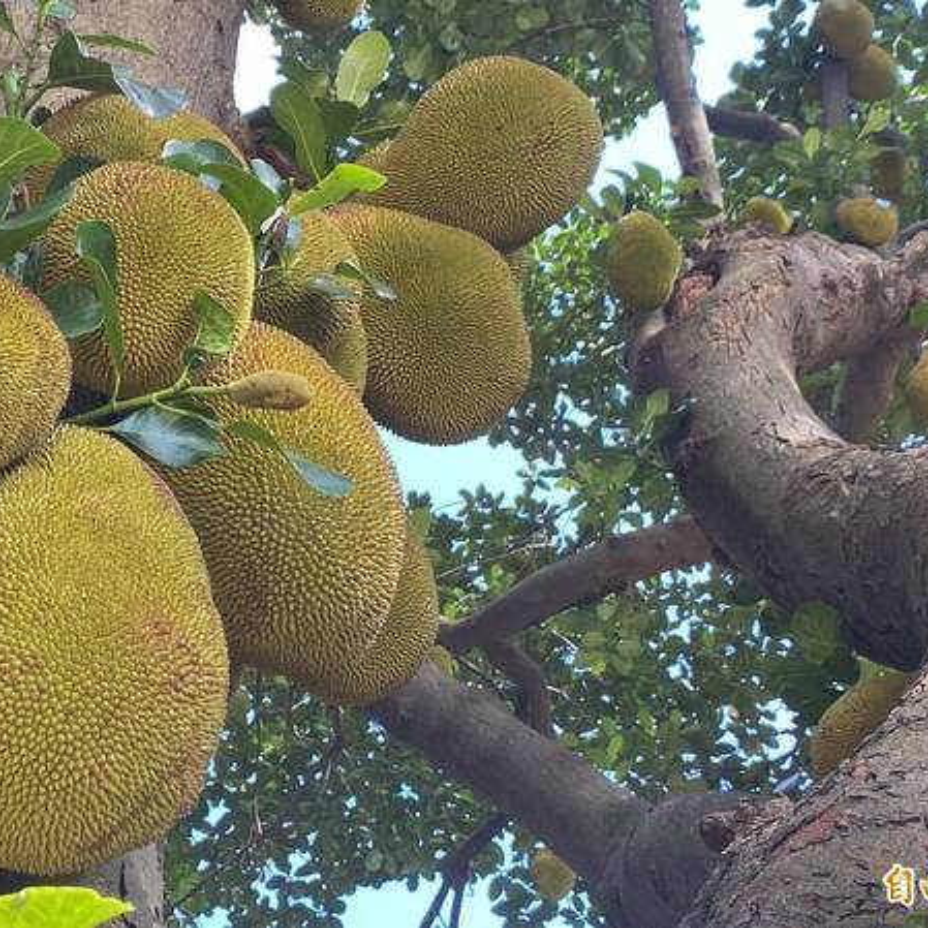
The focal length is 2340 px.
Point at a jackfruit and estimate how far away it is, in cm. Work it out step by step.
Position in the image: (67, 662)
Opposite edges: (46, 873), (87, 430)
Size in pixels = √((87 - 46)² + (873 - 430)²) = 445 px
Physical size ≈ 37.4 cm
Distance from the camera = focal length · physical size / size in pixels = 2340 · 37.4 / 445 = 196.7 cm
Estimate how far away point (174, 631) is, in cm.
201.8
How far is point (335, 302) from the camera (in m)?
2.617
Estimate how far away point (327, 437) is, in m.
2.354
